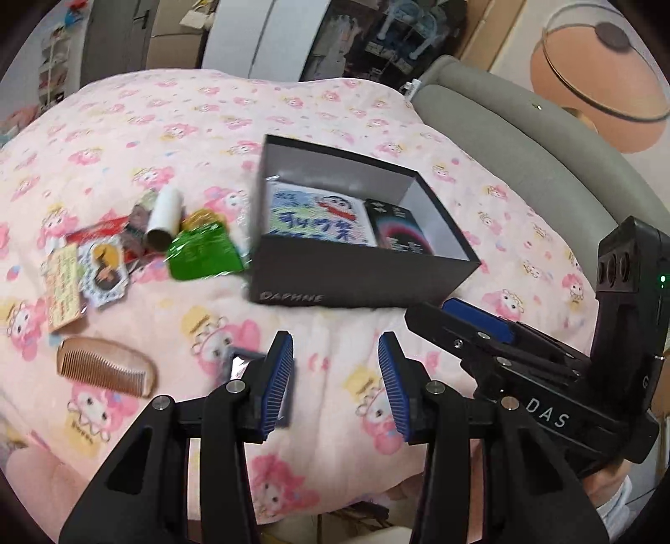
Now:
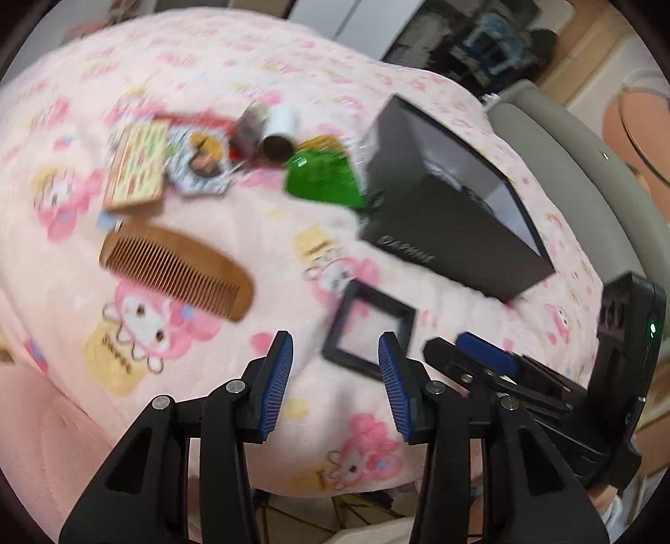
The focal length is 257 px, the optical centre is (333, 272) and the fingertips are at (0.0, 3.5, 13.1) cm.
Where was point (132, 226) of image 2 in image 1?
[71, 341]
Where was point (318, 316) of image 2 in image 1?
[206, 383]
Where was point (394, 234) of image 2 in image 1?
[270, 289]
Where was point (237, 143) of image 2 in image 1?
[128, 245]
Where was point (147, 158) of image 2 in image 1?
[67, 282]
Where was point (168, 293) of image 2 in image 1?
[102, 386]
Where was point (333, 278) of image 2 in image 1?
[213, 348]
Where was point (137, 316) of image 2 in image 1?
[88, 405]
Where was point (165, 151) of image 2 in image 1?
[77, 272]
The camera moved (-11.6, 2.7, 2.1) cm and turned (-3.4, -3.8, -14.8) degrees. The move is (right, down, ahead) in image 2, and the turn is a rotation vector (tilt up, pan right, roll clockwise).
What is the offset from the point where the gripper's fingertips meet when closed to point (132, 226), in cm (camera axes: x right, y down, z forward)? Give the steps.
In image 1: (71, 341)
Lens distortion: too large to triangulate
Depth by eye ~ 14.6 cm
Right of the camera ~ -15.0 cm
Down from the camera ~ -3.5 cm
Offset = (right, down, depth) - fingertips = (-15.0, -3.5, 14.6) - (0.0, 3.5, 13.1) = (-15.0, -7.0, 1.5) cm
Between the fingers? no
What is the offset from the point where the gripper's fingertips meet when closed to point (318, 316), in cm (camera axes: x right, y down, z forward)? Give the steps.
In image 1: (206, 383)
Lens distortion: too large to triangulate
Depth by eye ~ 19.9 cm
Right of the camera = (x - centre x) * depth / focal length = (318 - 333) * 19.9 / 257 = -1.2 cm
Down from the camera = (y - centre y) * depth / focal length = (316 - 272) * 19.9 / 257 = 3.4 cm
Offset = (right, down, depth) - fingertips = (-1.2, 3.4, 19.9) - (0.0, 3.5, 13.1) = (-1.2, -0.1, 6.8) cm
Between the fingers? no
